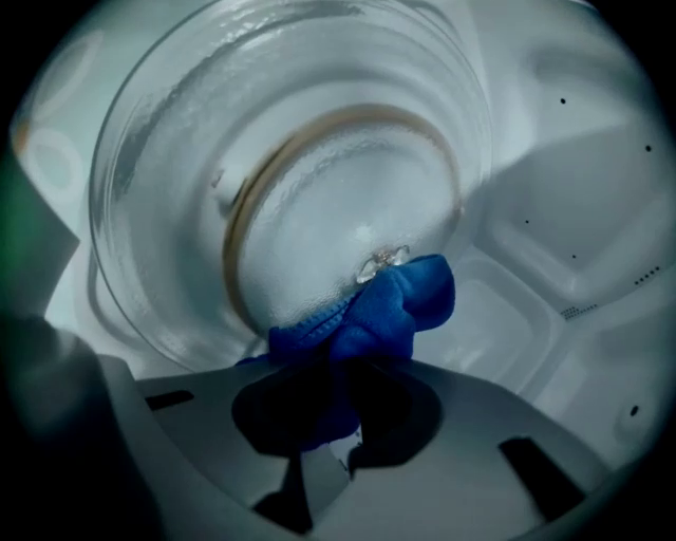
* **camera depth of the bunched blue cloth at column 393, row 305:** 9.4 centimetres
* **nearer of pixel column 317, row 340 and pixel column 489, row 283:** pixel column 317, row 340
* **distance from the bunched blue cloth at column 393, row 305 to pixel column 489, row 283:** 18.9 centimetres
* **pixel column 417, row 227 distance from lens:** 10.2 centimetres
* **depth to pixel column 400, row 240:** 10.0 centimetres
